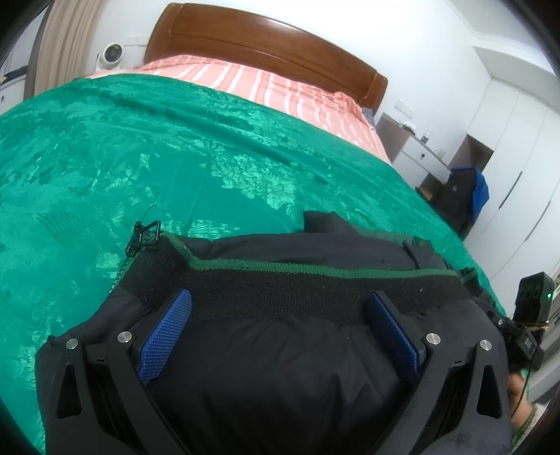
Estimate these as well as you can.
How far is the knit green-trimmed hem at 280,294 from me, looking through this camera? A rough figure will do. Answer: 5in.
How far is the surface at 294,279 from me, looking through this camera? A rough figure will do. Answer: 5in.
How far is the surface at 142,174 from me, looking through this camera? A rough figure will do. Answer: 8in.
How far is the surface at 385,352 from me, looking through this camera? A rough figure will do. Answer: 3in.
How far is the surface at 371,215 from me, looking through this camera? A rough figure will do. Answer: 13in.
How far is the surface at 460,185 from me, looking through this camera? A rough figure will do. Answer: 49in.
